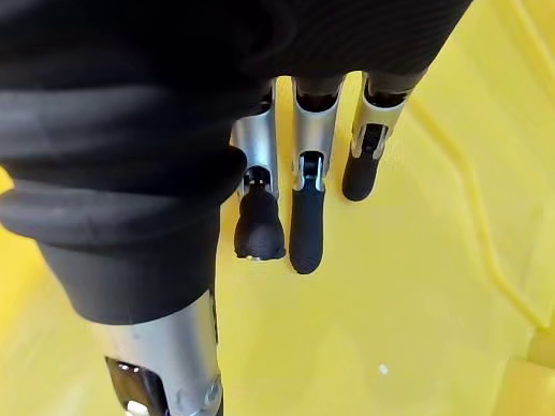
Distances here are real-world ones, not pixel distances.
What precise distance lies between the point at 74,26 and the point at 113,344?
0.053 meters

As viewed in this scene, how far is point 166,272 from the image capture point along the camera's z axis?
57 millimetres

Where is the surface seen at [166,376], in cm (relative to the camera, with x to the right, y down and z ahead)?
(-2.3, 3.5, 6.2)

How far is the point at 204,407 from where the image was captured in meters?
0.068

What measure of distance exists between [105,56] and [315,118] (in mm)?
97

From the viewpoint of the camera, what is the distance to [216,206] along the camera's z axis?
5.9 cm

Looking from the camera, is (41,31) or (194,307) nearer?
(41,31)

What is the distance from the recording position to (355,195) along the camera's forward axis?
16.5 cm

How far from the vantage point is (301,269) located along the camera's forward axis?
5.82 inches

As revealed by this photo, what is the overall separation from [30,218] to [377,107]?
0.121 metres

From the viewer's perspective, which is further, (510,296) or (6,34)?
(510,296)

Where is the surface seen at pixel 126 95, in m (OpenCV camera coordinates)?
(-0.020, -0.015, 0.044)

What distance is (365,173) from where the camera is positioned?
0.518 ft

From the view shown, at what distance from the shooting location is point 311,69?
0.237 feet

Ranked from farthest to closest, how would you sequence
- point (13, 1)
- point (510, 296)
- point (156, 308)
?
point (510, 296) > point (156, 308) > point (13, 1)

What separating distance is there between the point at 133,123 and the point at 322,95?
0.304 ft

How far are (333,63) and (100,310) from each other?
0.068 metres

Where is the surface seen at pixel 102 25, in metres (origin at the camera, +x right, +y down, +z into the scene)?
(-0.021, -0.022, 0.040)

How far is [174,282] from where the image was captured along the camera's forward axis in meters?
0.058

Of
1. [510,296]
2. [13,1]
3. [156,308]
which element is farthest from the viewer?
[510,296]

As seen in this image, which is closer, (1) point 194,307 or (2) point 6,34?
(2) point 6,34

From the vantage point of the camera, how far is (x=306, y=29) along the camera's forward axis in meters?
0.062

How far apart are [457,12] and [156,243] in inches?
3.00
